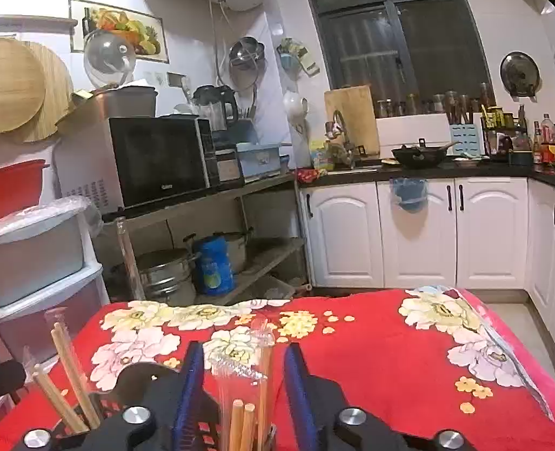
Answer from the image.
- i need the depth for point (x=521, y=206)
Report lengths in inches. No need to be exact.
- about 52 in
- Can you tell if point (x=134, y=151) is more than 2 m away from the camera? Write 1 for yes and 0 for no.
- 0
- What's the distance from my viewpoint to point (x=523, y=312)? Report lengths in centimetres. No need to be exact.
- about 134 cm
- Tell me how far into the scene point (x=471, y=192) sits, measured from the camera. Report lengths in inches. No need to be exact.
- about 57 in
